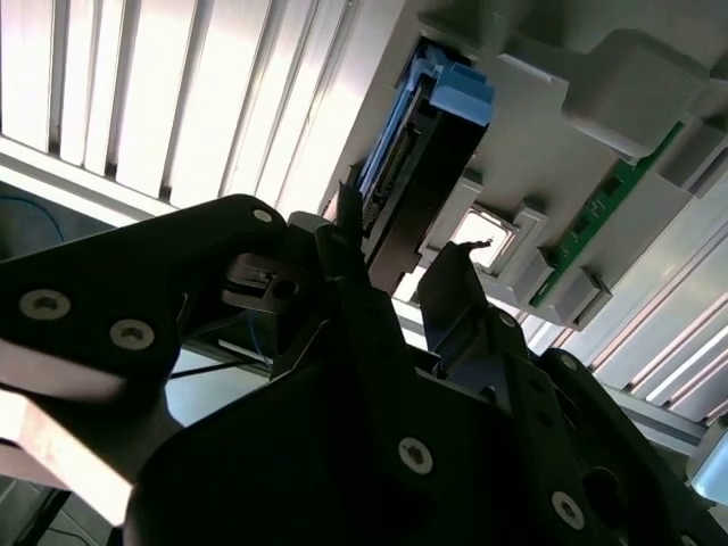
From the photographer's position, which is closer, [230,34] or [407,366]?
[407,366]

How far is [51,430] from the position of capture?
0.208 ft

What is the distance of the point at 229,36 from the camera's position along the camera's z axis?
0.859 ft

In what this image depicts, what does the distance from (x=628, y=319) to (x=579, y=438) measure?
0.939ft

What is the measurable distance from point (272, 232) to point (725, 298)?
0.355 meters

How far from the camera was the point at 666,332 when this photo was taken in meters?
0.339

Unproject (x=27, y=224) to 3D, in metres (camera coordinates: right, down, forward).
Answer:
(-0.990, -0.136, 1.316)

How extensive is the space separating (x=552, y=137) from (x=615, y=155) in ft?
0.133

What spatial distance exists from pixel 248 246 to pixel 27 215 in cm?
153.9

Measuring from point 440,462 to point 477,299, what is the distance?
0.223 ft

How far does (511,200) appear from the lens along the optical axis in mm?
289

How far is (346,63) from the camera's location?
0.863 ft

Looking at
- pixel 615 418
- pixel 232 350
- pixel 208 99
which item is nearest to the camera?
pixel 615 418

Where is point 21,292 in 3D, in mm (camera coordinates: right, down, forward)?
(-50, 3, 65)

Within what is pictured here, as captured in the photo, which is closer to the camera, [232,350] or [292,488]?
[292,488]

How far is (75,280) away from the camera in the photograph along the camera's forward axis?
0.071 metres

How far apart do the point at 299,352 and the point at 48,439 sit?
0.158ft

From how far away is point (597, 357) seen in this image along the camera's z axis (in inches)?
14.08

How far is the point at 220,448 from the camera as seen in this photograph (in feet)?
0.200

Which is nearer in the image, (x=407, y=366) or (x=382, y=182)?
(x=407, y=366)

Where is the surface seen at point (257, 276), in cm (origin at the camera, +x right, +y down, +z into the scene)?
(-2.5, 0.2, 10.6)

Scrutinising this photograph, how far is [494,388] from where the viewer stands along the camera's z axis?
9.3cm

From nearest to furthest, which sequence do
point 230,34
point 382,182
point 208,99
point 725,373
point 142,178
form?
point 382,182 → point 230,34 → point 208,99 → point 142,178 → point 725,373
